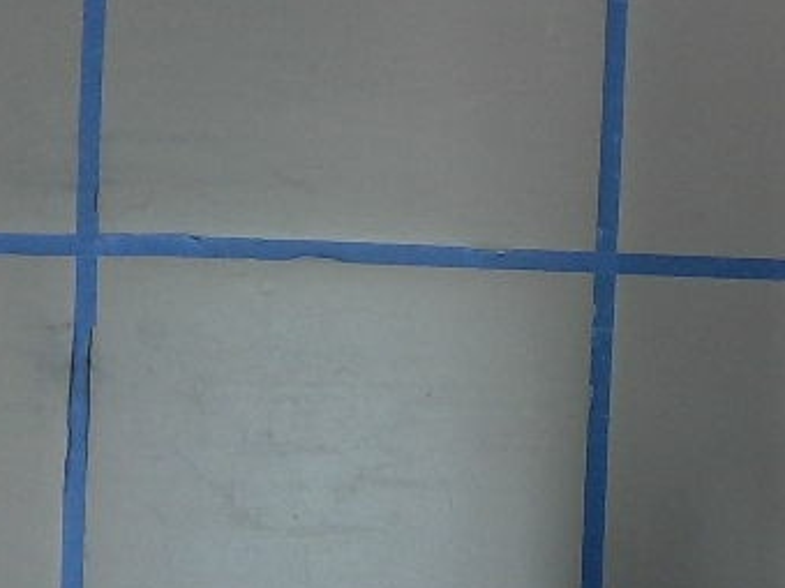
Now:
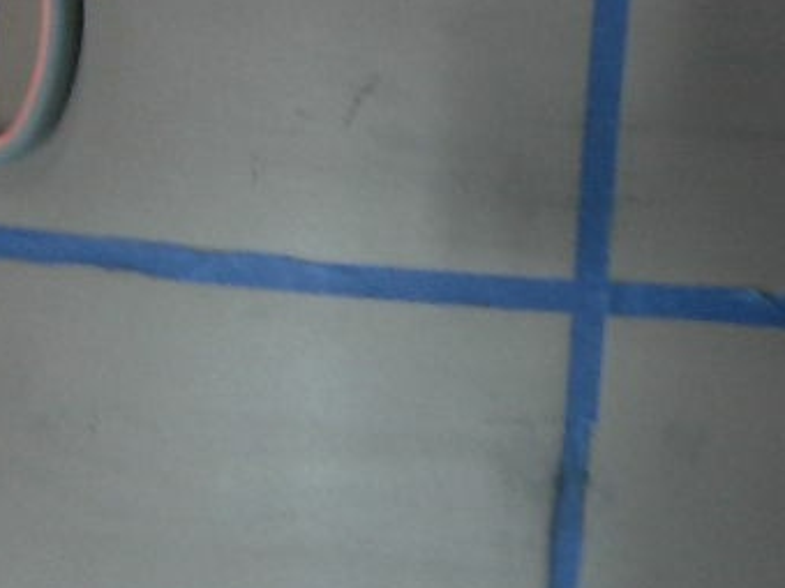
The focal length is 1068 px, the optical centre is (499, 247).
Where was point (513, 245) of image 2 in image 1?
[37, 214]
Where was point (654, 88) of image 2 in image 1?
[119, 114]
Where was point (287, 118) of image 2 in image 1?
out of view
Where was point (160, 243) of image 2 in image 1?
out of view
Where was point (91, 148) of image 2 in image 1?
out of view
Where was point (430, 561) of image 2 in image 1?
out of view
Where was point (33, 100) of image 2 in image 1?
out of view
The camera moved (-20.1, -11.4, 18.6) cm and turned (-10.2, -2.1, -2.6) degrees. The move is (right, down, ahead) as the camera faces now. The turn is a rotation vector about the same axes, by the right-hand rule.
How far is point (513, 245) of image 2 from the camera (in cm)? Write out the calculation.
Same point in image 1: (37, 214)
Lens distortion: small
Corrected for the turn = (37, 214) rotated by (10.2, 2.1, 2.6) degrees = (79, 2)
Disparity in x = 79 - 513 = -434 px
Pixels from centre = 79 - 499 = -420 px
Depth = (focal length * move right - pixels from centre * move ahead) / disparity = (1068 * (-20.1) - (-420) * 18.6) / (-434) = (-21466.8 - (-7812)) / (-434) = -13654.8 / (-434) = 31.5 cm
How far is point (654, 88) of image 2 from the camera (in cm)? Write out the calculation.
Same point in image 1: (119, 114)
Lens distortion: small
Corrected for the turn = (119, 114) rotated by (10.2, 2.1, 2.6) degrees = (159, -100)
Disparity in x = 159 - 654 = -495 px
Pixels from centre = 159 - 499 = -340 px
Depth = (focal length * move right - pixels from centre * move ahead) / disparity = (1068 * (-20.1) - (-340) * 18.6) / (-495) = (-21466.8 - (-6324)) / (-495) = -15142.8 / (-495) = 30.6 cm
